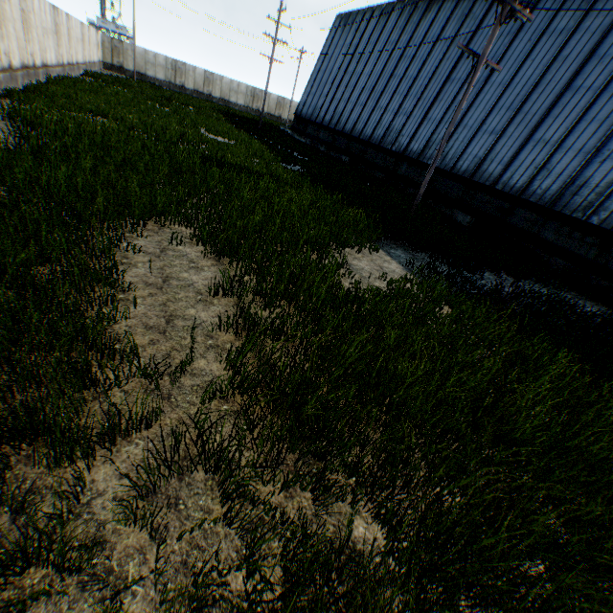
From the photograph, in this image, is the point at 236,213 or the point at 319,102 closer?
the point at 236,213

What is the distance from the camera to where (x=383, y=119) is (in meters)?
22.4

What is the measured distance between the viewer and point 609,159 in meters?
11.6

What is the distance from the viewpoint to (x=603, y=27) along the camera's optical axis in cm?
1255

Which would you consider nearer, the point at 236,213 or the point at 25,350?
the point at 25,350

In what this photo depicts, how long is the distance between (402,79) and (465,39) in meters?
4.41

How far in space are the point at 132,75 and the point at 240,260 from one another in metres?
50.3

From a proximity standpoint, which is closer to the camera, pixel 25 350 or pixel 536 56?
pixel 25 350

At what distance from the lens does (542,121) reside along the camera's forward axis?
1375 cm

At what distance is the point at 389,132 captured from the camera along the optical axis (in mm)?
21672

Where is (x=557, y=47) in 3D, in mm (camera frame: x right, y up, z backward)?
(11331, 11676, -13812)

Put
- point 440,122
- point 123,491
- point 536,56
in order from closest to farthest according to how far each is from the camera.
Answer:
1. point 123,491
2. point 536,56
3. point 440,122

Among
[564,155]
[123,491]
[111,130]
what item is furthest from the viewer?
[564,155]

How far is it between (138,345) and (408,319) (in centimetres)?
413

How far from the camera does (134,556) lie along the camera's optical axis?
200cm

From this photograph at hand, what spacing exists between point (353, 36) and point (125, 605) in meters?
37.1

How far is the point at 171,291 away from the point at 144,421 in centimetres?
220

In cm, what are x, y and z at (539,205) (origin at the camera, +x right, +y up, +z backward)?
(989, 429, -1300)

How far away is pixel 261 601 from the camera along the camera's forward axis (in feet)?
5.97

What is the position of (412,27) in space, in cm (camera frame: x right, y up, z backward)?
(753, 1987, -2181)

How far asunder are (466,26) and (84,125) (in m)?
21.4

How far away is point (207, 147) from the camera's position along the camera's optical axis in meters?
14.1

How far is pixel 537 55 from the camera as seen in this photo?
14.5 metres
